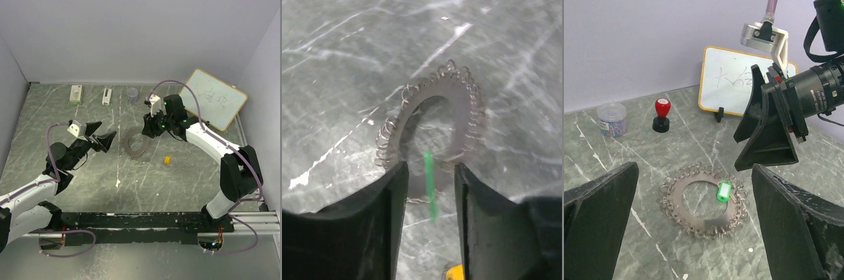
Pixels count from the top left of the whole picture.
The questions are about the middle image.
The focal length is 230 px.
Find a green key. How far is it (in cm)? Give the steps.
Location: (431, 193)
Endpoints: (427, 151), (433, 222)
Apparent size = √((433 − 427)² + (222 − 151)²) = 71 px
True size ≈ 8.6 cm
Depth = focal length × true size ÷ apparent size = 230 × 8.6 ÷ 71 = 27.9 cm
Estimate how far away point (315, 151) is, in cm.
31.2
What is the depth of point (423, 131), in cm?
28.5
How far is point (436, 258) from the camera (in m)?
0.273
